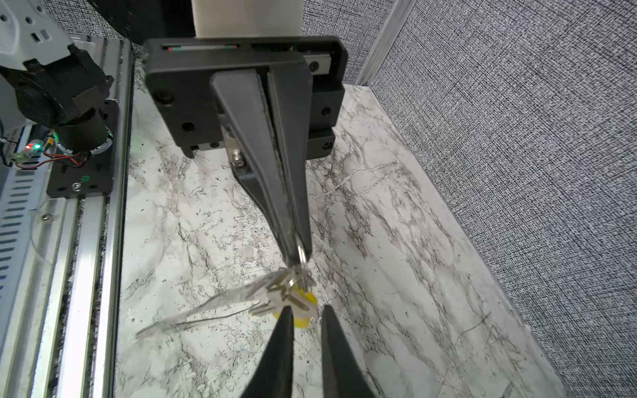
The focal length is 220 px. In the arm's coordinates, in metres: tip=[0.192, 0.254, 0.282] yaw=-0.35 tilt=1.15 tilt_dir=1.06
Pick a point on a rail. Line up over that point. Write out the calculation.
Rail: pixel (86, 275)
Where the gripper would land: (239, 355)
Error right in the image ~ -0.207 m
Error up in the image ~ 0.079 m
Image right, in the arm's axes = (cos(yaw), sin(yaw)) = (cos(-0.35), sin(-0.35)) = (0.939, -0.343)
Image up, in the arm's axes = (-sin(yaw), cos(yaw)) = (0.343, 0.939)
Move = error right * image right + error up * image up = -0.207 * (0.939, -0.343) + 0.079 * (0.343, 0.939) = (-0.167, 0.145) m
New position = tip + move = (0.192, 0.254) + (-0.167, 0.145) = (0.025, 0.399) m
Distance to move = sqrt((-0.167)**2 + 0.145**2) = 0.221 m
Already lined up (within 0.02 m)? 0.221 >= 0.02, so no
